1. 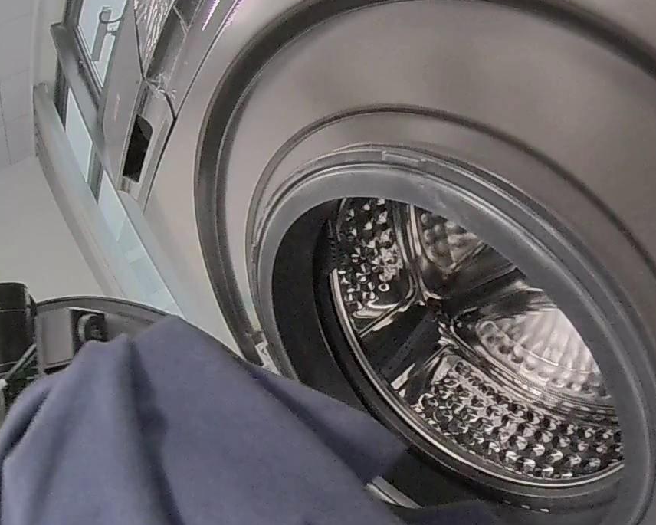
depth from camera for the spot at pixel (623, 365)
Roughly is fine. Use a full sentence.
From the viewpoint of this photo, the spot at pixel (623, 365) is 12 cm away.
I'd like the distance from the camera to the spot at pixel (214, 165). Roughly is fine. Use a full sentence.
The depth of the spot at pixel (214, 165) is 30 cm.
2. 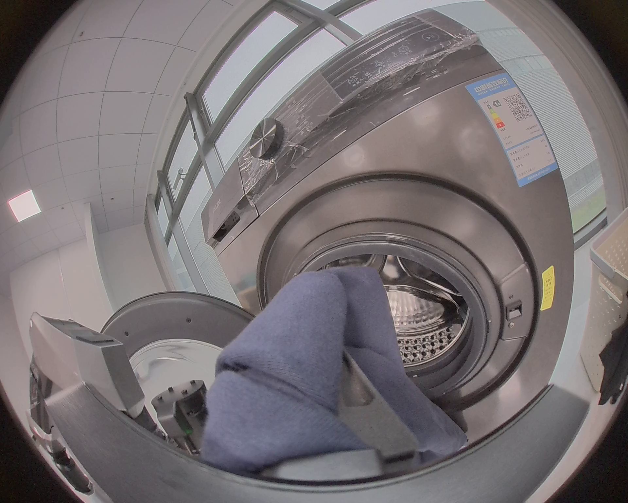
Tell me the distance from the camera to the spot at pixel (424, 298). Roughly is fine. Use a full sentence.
From where the picture was taken, the spot at pixel (424, 298) is about 44 cm away.
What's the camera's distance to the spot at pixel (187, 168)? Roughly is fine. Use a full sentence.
In this image, the depth of the spot at pixel (187, 168) is roughly 165 cm.
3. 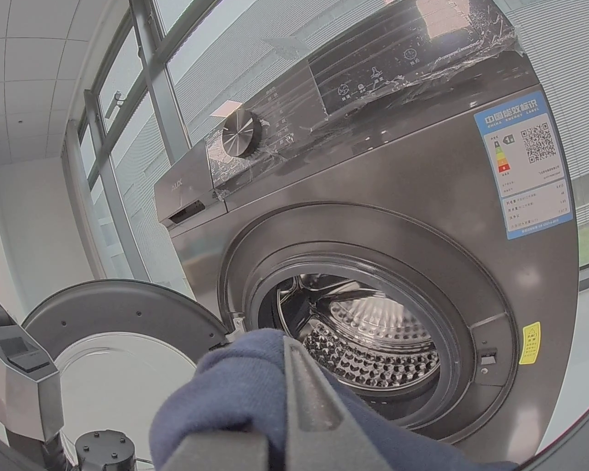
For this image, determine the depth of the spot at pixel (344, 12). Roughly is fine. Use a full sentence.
In this image, the depth of the spot at pixel (344, 12) is roughly 78 cm.
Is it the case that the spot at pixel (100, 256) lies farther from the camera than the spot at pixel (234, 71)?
yes
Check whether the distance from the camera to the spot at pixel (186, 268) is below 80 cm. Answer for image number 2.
no
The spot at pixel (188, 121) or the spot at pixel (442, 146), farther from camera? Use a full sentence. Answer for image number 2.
For the spot at pixel (188, 121) versus the spot at pixel (442, 146), the deeper object is the spot at pixel (188, 121).
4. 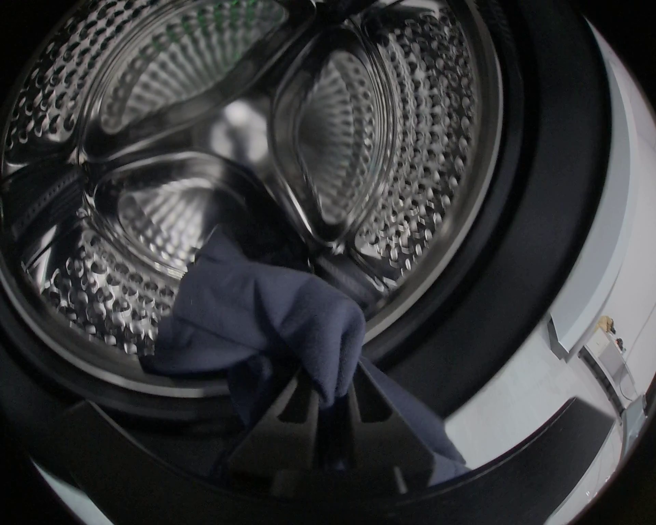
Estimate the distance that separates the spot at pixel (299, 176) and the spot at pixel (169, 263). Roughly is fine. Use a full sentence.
The straight-line distance between the spot at pixel (299, 176) and the spot at pixel (169, 263) is 25 cm.
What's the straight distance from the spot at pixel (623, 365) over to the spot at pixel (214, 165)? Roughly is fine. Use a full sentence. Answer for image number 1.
Measured point to point, the spot at pixel (623, 365) and the spot at pixel (214, 165) are 28 cm apart.
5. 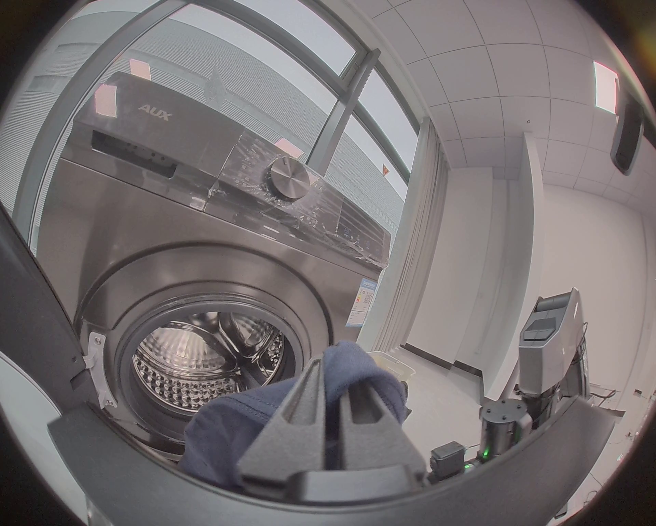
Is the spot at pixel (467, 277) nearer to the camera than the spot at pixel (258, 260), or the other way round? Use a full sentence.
Out of the spot at pixel (258, 260) and the spot at pixel (467, 277), closest to the camera is the spot at pixel (258, 260).
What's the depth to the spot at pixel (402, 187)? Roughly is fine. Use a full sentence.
By my estimate, the spot at pixel (402, 187) is 182 cm from the camera.
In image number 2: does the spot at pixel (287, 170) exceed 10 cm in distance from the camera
yes
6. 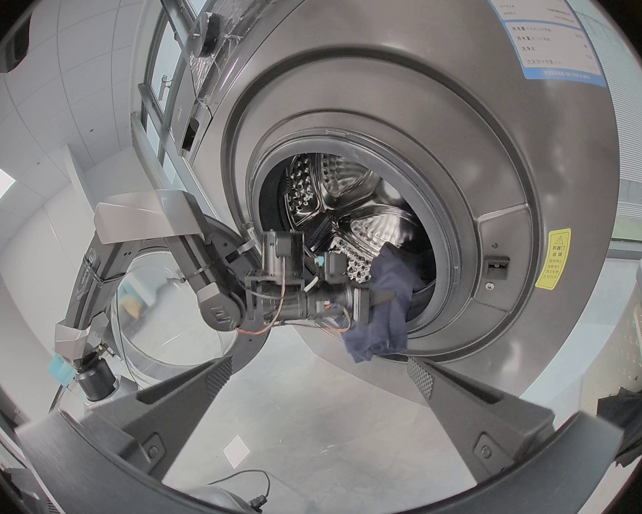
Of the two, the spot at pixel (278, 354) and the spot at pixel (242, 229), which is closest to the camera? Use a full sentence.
Between the spot at pixel (278, 354) and the spot at pixel (242, 229), the one more in the foreground is the spot at pixel (242, 229).
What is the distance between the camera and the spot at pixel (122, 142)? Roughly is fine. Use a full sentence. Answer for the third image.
In camera coordinates, the spot at pixel (122, 142) has a depth of 185 cm.
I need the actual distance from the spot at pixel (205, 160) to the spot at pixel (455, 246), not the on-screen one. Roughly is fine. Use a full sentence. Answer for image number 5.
distance from the spot at pixel (205, 160) to the spot at pixel (455, 246) is roughly 263 cm
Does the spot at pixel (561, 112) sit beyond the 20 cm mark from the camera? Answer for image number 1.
no
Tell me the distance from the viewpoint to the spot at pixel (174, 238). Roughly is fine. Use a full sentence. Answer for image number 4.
The photo places the spot at pixel (174, 238) at a depth of 22 cm.
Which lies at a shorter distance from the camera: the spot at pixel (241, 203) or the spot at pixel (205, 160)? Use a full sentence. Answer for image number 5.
Weighing the spot at pixel (241, 203) against the spot at pixel (205, 160) for camera distance, the nearer is the spot at pixel (205, 160).
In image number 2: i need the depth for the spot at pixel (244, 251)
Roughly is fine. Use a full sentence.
The photo places the spot at pixel (244, 251) at a depth of 31 cm.
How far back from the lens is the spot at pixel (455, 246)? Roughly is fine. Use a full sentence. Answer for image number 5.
The spot at pixel (455, 246) lies at roughly 203 cm from the camera.
